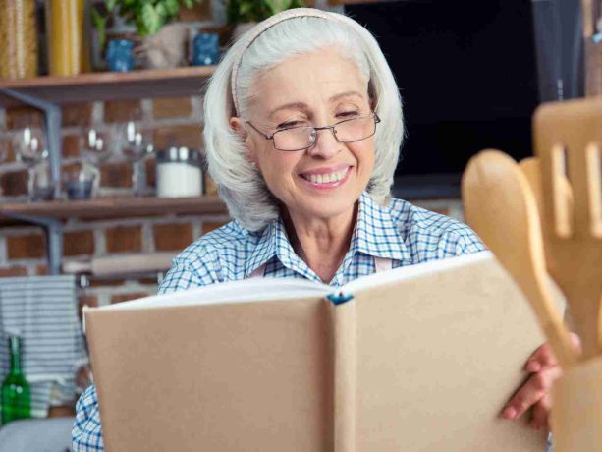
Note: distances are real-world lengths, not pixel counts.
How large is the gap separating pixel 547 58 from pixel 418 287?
1756mm

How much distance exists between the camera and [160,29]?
8.21 ft

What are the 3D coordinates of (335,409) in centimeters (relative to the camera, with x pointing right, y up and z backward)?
(3, -17, -83)

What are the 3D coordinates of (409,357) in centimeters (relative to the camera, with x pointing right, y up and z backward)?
(10, -12, -84)

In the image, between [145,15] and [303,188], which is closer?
[303,188]

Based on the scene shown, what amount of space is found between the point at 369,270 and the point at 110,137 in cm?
130

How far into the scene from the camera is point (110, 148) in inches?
100

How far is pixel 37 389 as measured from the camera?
259 centimetres

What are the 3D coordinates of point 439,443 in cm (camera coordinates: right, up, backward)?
(15, -23, -95)

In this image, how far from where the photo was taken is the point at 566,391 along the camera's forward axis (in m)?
0.37

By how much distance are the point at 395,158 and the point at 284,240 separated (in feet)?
0.91

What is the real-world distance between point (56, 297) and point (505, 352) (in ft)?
6.29

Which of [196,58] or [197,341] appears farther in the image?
[196,58]

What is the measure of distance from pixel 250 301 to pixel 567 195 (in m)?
0.42

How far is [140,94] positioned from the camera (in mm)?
2650

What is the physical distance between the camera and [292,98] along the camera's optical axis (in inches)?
55.7

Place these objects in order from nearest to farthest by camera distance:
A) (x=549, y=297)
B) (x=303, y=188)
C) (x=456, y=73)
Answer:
(x=549, y=297) < (x=303, y=188) < (x=456, y=73)

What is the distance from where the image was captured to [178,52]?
99.1 inches

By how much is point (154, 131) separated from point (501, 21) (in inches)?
41.0

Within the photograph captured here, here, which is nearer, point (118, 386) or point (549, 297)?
point (549, 297)

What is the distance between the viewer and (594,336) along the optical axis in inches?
15.0

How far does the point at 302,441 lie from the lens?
85 cm

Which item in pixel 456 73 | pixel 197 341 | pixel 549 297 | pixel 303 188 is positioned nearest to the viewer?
pixel 549 297
